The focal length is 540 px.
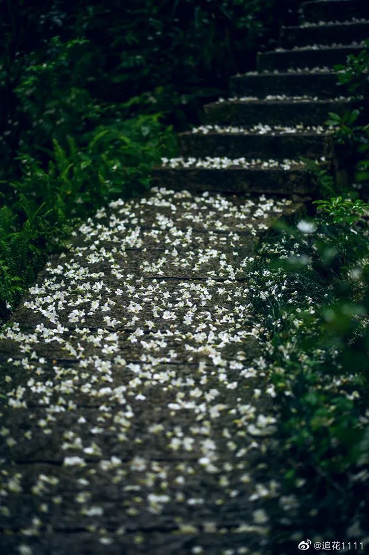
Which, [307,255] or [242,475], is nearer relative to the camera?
[242,475]

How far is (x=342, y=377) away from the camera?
2430 millimetres

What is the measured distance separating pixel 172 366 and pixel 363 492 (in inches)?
42.2

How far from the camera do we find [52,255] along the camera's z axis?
3836 mm

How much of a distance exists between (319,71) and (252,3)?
100 cm

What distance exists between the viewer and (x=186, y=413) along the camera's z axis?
2338mm

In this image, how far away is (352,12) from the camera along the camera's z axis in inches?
230

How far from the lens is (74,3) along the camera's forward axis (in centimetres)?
530

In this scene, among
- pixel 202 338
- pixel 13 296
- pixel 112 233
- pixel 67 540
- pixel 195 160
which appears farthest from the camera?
pixel 195 160

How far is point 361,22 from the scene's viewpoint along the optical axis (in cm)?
562

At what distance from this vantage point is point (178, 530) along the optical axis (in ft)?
6.06

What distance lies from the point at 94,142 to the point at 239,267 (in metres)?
2.00

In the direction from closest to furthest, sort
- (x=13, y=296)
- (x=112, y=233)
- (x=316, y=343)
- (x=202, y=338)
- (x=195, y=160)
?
(x=316, y=343) → (x=202, y=338) → (x=13, y=296) → (x=112, y=233) → (x=195, y=160)

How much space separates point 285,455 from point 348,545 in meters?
0.39

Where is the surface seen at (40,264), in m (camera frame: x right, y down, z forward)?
(-1.01, -0.09, 3.79)

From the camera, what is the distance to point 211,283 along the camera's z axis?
133 inches

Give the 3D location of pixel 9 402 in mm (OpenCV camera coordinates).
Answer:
(-783, 558, 2408)

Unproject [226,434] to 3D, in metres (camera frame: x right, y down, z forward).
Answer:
(0.17, 0.64, 2.20)

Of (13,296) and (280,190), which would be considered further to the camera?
(280,190)

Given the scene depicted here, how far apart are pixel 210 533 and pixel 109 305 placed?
163cm

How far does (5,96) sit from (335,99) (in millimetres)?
3173

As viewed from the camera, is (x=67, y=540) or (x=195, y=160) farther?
(x=195, y=160)

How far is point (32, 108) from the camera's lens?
5.03 metres
